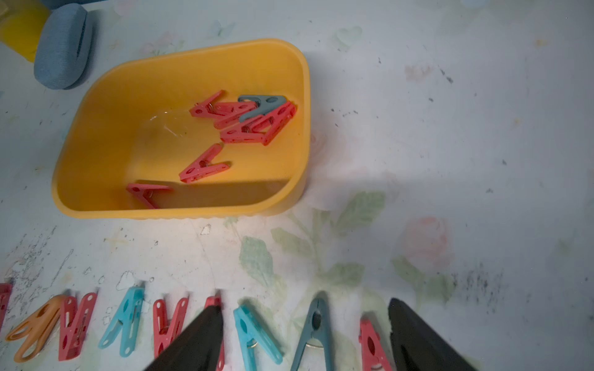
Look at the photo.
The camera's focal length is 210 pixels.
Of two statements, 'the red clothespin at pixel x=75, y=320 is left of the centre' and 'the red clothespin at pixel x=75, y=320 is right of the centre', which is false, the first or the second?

The second.

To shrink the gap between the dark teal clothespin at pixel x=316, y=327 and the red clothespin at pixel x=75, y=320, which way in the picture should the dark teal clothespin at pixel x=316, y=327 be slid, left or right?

Left.

